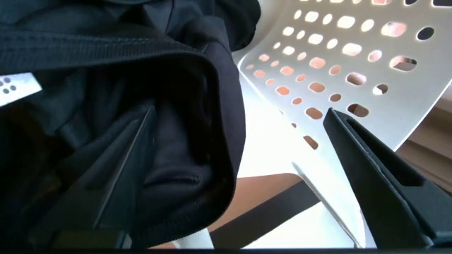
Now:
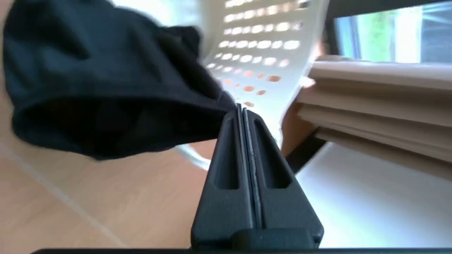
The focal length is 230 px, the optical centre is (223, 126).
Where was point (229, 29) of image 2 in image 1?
[298, 9]
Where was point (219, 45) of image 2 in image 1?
[280, 27]
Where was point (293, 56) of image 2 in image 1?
[389, 74]
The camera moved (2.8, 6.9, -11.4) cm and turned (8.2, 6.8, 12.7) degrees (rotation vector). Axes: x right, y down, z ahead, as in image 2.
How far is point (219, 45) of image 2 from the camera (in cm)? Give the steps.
Same point in image 1: (280, 27)
Lens distortion: small
With the camera's turn undone = (280, 27) rotated by (-8.2, -6.8, -12.7) degrees = (232, 59)
Parallax in y = 59 − 45 = 14 px
Pixels from centre = 59 − 126 = -67 px
Depth = (focal length × move down − pixels from centre × move ahead) / parallax = (230 × 6.9 − (-67) × (-11.4)) / 14 = (1587 − 763.8) / 14 = 823.2 / 14 = 58.8 cm
